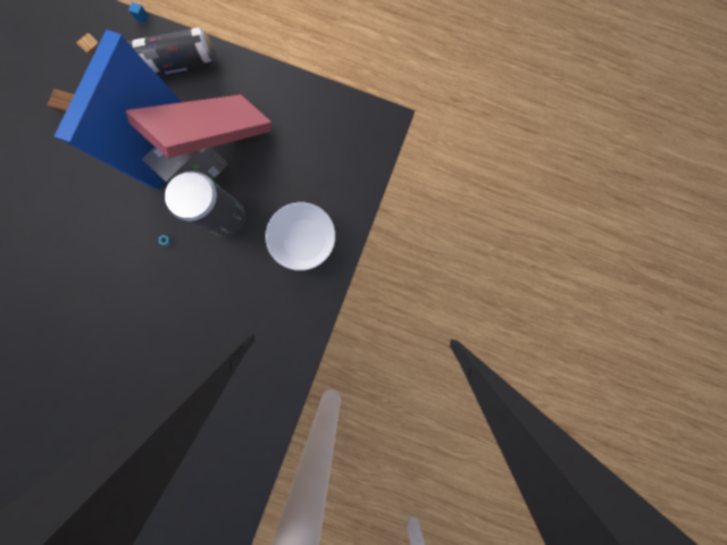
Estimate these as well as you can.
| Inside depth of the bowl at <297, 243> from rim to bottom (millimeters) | 34 |
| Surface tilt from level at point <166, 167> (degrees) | 0 |
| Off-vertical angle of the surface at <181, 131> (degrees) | 54 |
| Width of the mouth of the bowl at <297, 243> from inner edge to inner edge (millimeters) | 114 |
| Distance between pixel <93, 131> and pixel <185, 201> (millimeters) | 144 |
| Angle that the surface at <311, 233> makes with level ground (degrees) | 0 |
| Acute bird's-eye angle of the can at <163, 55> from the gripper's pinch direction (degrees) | 16 |
